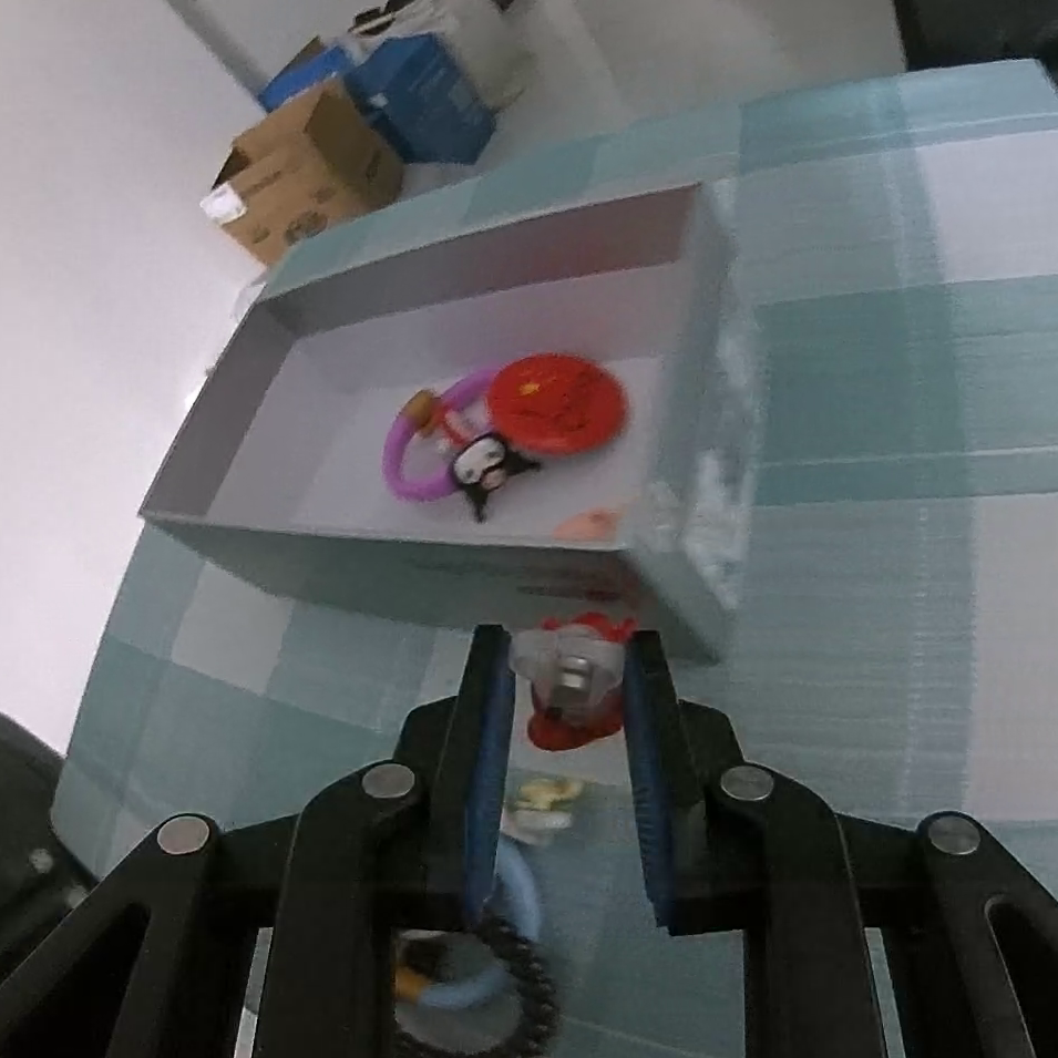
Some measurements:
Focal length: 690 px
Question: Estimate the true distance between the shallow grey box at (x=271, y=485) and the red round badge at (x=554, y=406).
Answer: around 12.2 centimetres

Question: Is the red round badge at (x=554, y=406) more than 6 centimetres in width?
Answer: no

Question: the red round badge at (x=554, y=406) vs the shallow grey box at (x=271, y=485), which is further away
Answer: the shallow grey box

